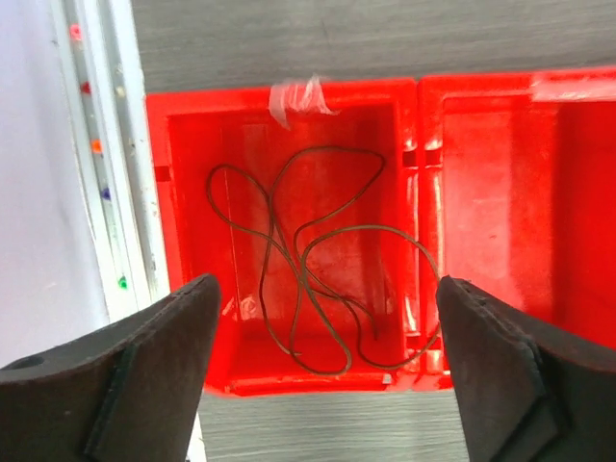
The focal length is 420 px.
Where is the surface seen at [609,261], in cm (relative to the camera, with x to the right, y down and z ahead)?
(17.1, 1.7, 22.1)

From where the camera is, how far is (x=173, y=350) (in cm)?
10.7

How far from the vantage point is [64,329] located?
303mm

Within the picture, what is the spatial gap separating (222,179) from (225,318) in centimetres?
8.4

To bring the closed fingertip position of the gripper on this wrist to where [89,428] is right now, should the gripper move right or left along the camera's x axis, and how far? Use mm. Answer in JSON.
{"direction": "left", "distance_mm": 46}

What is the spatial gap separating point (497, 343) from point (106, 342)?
0.086 metres

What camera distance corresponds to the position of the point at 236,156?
261mm

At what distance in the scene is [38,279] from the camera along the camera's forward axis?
0.282m

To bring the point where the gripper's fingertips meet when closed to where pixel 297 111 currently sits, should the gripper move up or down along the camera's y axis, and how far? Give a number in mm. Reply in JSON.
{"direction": "up", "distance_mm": 71}

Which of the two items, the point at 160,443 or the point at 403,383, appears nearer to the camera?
the point at 160,443

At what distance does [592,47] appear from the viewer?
23.6cm

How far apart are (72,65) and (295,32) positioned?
0.561 feet

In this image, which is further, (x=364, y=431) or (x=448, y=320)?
(x=364, y=431)

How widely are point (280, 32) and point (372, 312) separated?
0.187m

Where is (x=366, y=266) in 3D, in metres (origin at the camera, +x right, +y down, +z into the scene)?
(0.039, 0.023, 0.275)

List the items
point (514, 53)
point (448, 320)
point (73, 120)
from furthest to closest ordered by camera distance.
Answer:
1. point (73, 120)
2. point (514, 53)
3. point (448, 320)

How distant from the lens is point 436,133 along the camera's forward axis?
179 mm

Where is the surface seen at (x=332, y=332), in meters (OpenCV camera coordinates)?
(0.017, 0.068, 0.278)

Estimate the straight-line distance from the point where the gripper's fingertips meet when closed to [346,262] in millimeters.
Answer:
128

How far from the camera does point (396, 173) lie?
0.619 feet

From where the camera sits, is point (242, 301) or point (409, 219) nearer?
point (409, 219)

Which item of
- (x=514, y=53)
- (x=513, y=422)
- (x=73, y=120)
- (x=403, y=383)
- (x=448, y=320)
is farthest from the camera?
(x=73, y=120)

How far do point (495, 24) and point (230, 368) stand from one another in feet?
0.859

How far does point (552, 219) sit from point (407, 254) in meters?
0.130

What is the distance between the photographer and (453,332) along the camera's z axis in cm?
12.7

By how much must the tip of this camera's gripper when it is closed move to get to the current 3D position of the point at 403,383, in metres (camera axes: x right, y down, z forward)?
(0.041, 0.062, 0.067)

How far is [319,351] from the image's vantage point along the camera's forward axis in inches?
10.62
